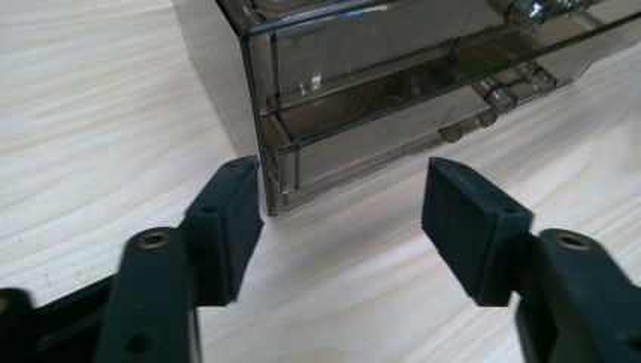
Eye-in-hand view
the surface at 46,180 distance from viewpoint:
16.6 centimeters
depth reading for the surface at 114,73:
20.4 centimeters
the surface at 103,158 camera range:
17.4 centimeters
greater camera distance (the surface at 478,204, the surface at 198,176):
the surface at 198,176
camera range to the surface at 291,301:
14.6 centimeters
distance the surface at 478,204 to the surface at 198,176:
14.0 centimeters
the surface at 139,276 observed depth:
6.2 centimeters
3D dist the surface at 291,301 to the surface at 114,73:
17.8 centimeters
